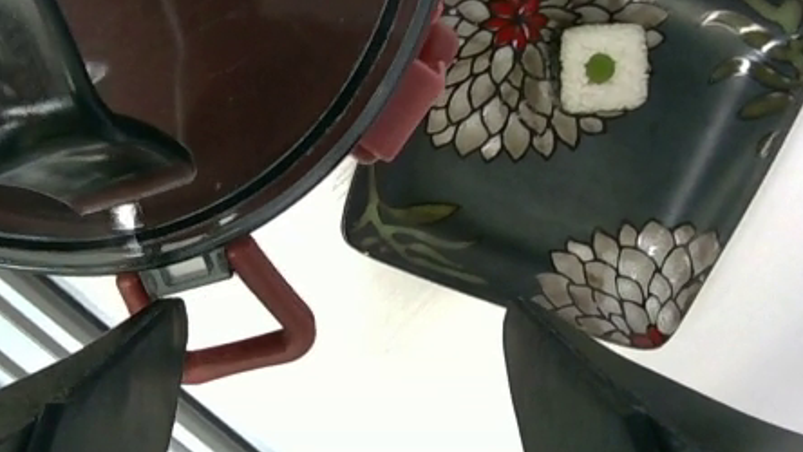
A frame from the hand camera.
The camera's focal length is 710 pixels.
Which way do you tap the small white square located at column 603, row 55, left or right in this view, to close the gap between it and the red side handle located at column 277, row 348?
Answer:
left
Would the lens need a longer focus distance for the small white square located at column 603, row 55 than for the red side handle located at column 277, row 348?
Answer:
yes
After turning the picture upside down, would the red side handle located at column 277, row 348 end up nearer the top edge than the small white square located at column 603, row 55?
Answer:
yes
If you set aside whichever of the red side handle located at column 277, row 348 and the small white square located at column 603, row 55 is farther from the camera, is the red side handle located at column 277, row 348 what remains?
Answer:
yes
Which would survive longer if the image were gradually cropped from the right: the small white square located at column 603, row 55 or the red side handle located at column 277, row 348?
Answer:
the red side handle
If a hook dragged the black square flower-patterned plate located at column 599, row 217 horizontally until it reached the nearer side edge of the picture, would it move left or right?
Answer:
right
